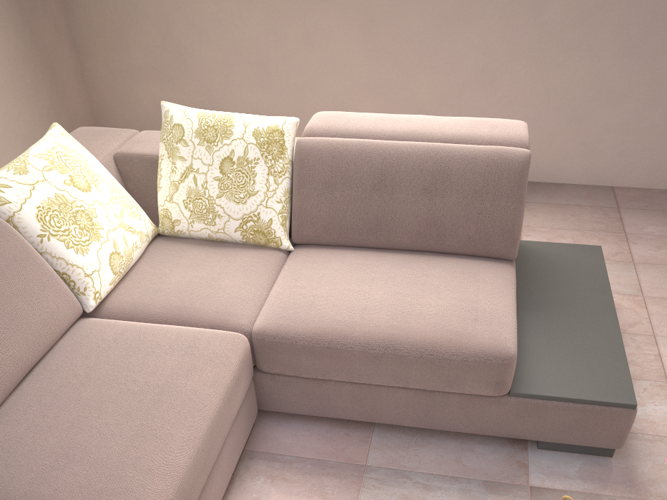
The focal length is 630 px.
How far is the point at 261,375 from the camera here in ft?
6.47

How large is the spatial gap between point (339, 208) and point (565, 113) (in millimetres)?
1861

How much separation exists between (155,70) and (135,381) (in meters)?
2.67

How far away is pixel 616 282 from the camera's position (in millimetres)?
2802

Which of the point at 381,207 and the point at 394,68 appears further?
the point at 394,68

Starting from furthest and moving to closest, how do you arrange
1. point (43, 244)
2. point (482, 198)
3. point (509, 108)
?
point (509, 108) → point (482, 198) → point (43, 244)

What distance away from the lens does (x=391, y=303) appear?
1.96 m

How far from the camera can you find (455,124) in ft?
7.87

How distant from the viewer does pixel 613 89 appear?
3.50 m

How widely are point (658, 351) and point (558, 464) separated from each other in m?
0.78

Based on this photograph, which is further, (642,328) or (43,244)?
(642,328)

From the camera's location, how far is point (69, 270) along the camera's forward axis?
6.40 ft

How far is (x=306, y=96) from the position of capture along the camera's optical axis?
384cm

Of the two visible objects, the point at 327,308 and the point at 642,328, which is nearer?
the point at 327,308

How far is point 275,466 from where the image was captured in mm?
1890

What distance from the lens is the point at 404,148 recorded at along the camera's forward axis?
2262mm

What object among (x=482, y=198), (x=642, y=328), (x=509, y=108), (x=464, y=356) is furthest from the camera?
(x=509, y=108)

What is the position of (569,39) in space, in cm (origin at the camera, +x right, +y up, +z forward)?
(115, 99, 345)

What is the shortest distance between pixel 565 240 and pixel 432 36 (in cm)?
123

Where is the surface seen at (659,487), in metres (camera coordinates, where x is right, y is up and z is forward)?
(0.98, -0.69, 1.76)

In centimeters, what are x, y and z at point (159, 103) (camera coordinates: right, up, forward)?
(-99, 81, 404)

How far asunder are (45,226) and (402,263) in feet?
3.59

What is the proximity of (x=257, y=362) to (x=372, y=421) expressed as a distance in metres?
0.41
